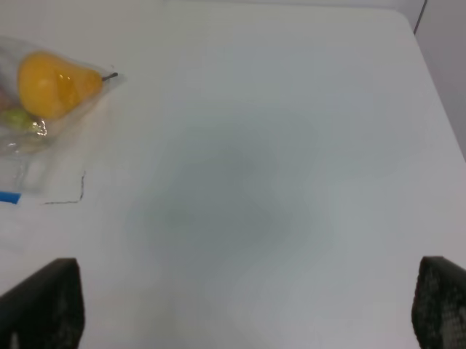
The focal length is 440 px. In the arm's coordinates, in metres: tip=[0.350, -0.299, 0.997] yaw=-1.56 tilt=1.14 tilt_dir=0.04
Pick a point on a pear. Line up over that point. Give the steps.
Pear: pixel (52, 84)
Where the gripper would land: below the picture
Offset right in the picture ≈ -0.199 m
Offset up in the picture ≈ 0.343 m
Picture right, in the arm's axes = (cos(yaw), sin(yaw)) = (cos(-1.56), sin(-1.56)) = (0.011, -1.000)
Picture up, in the arm's axes = (-sin(yaw), cos(yaw)) = (1.000, 0.011)
Move = offset right × picture right + offset up × picture up = -0.199 × (0.011, -1.000) + 0.343 × (1.000, 0.011) = (0.341, 0.203) m
Target = tip + move = (0.350, -0.299) + (0.341, 0.203) = (0.691, -0.096) m
Distance to move = √(0.341² + 0.203²) = 0.397 m
Lined up already (within 0.02 m)? 0.397 ≥ 0.02, so no
